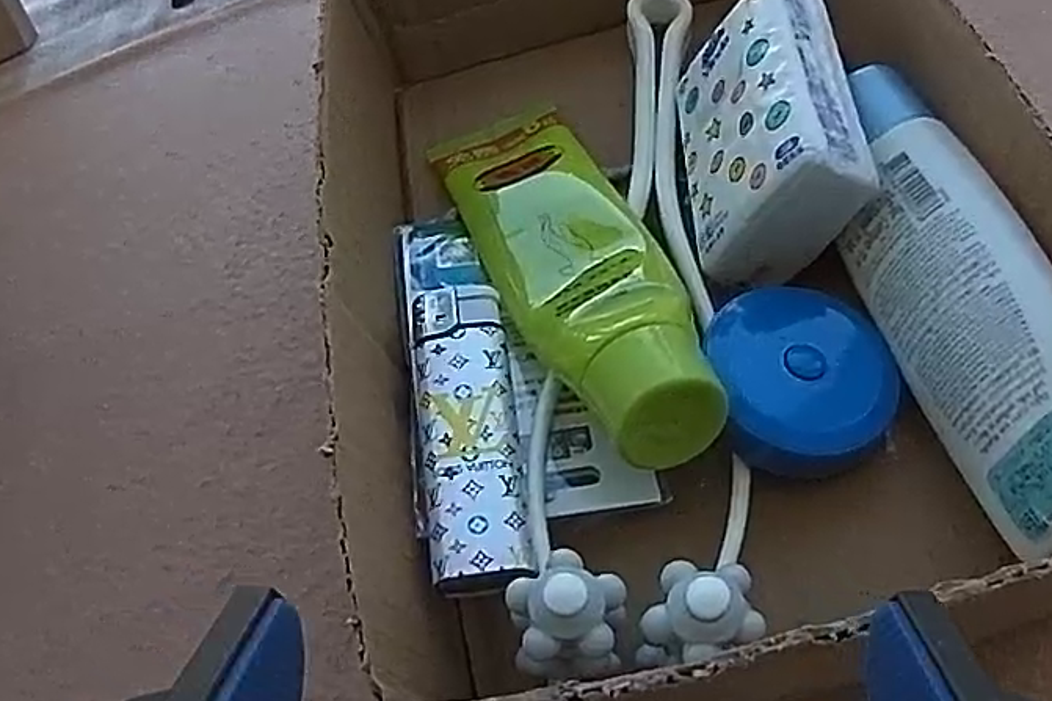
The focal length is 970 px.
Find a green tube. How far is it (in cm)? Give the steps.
Position in the image: (596, 298)
Opposite edges: (516, 327), (664, 251)
Apparent span = √((664 - 516)² + (327 - 251)²) = 166 px
Real span ≈ 4.1 cm
Depth = focal length × real span / apparent span = 970 × 4.1 / 166 = 24.0 cm
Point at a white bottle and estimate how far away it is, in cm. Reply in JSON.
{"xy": [971, 305], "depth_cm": 20.5}
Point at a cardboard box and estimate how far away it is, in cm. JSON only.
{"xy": [483, 14], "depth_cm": 33.2}
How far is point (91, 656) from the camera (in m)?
0.249
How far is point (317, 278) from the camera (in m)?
0.310
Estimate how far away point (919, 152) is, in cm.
22.9
